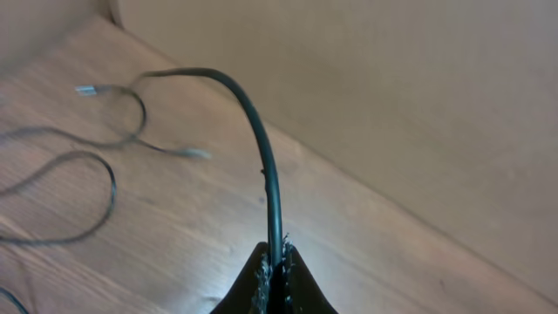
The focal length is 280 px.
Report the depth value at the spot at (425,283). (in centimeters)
The camera is 56.0 cm from the spot at (425,283).
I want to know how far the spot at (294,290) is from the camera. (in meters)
0.063 m.
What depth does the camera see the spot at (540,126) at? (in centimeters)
I'd estimate 35.8 cm.
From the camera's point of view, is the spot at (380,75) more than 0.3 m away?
Yes.
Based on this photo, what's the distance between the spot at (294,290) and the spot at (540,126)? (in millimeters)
449 mm or so.
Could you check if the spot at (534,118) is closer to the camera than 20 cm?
No.
